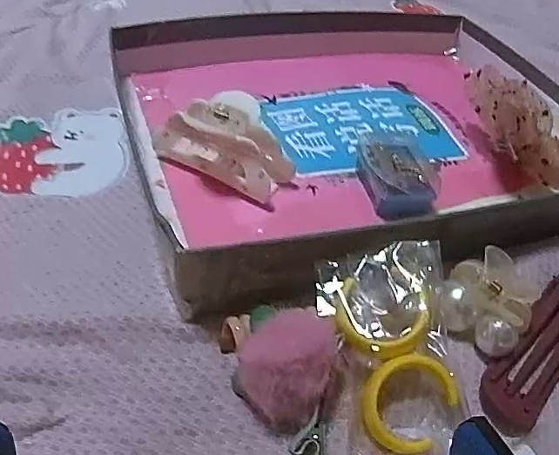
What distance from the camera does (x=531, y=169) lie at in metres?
0.298

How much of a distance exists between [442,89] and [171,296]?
283 mm

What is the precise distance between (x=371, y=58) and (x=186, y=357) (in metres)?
0.307

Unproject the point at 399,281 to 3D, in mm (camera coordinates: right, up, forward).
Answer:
(47, -20, 207)

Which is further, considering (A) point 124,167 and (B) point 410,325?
(A) point 124,167

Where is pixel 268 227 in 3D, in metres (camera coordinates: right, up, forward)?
(-0.005, 0.000, 0.261)

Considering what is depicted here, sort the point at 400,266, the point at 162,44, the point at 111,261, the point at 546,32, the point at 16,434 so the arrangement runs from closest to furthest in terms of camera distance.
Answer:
the point at 16,434 → the point at 400,266 → the point at 111,261 → the point at 162,44 → the point at 546,32

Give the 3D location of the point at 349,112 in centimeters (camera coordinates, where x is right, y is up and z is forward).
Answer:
(4.6, 7.5, 34.4)

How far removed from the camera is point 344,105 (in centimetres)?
35.2

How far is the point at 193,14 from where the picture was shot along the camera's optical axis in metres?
0.444

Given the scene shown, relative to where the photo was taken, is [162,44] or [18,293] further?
[162,44]

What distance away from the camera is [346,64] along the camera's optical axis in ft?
1.324

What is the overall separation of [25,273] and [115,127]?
0.126 meters

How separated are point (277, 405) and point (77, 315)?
0.093 m

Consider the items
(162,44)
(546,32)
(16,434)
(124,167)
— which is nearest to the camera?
(16,434)

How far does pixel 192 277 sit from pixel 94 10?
1.134 feet

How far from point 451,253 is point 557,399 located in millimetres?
86

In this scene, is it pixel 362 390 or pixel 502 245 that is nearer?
pixel 362 390

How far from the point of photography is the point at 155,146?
0.948ft

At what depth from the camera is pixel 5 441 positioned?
96mm

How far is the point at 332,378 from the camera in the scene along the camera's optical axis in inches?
7.85

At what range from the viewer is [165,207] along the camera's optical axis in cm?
26.5

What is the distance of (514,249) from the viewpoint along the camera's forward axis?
0.268 metres
